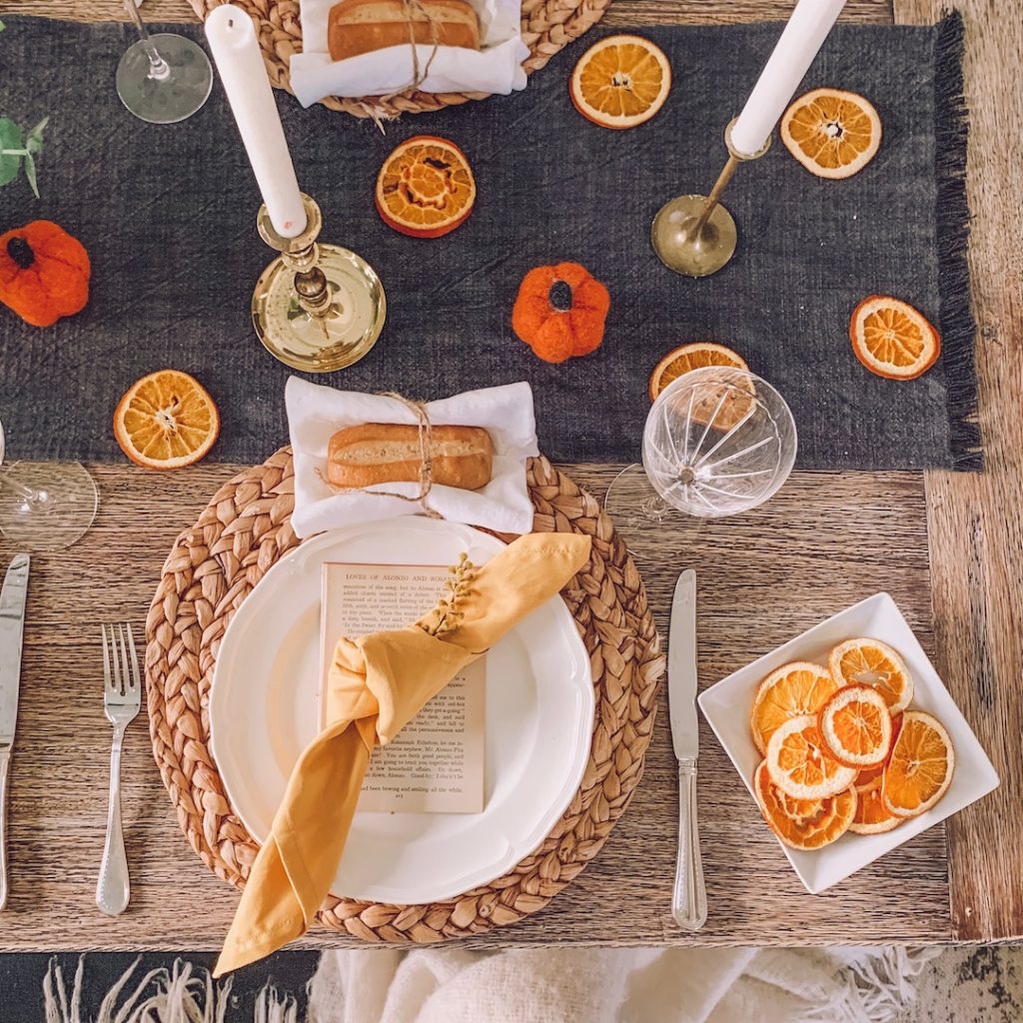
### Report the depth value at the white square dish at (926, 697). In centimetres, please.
105.5 cm

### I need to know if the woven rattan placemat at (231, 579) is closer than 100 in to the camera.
Yes

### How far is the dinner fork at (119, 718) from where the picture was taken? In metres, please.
1.058 m

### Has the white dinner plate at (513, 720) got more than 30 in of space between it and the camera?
Yes

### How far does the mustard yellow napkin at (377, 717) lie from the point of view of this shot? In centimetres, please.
100.7 cm

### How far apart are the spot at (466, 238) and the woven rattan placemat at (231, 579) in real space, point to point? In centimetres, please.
30.8 cm

